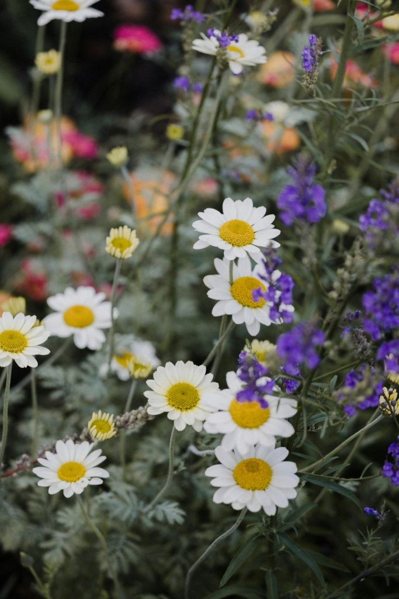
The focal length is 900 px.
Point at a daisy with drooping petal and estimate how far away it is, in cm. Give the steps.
Location: (242, 294)
Edges: (214, 262), (270, 324)
Span in the image = √((270 − 214)² + (324 − 262)²) = 84 px
Real span ≈ 3.8 cm
Distance from the camera = focal length × real span / span in the image = 900 × 3.8 / 84 = 40.7 cm
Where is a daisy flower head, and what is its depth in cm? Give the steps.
Location: (249, 417)
Edges: (209, 414), (293, 427)
Span in the image = √((293 − 209)² + (427 − 414)²) = 85 px
Real span ≈ 3.4 cm
Distance from the camera = focal length × real span / span in the image = 900 × 3.4 / 85 = 36.0 cm
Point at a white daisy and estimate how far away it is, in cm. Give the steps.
Location: (254, 478)
Edges: (205, 474), (298, 481)
Span in the image = √((298 − 205)² + (481 − 474)²) = 93 px
Real span ≈ 3.9 cm
Distance from the camera = focal length × real span / span in the image = 900 × 3.9 / 93 = 37.7 cm
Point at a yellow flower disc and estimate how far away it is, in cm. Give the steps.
Location: (253, 474)
Edges: (232, 472), (271, 475)
Span in the image = √((271 − 232)² + (475 − 472)²) = 39 px
Real span ≈ 1.6 cm
Distance from the camera = focal length × real span / span in the image = 900 × 1.6 / 39 = 36.9 cm
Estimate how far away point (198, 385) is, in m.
0.405
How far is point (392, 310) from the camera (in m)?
0.348
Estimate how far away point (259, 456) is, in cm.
37.9
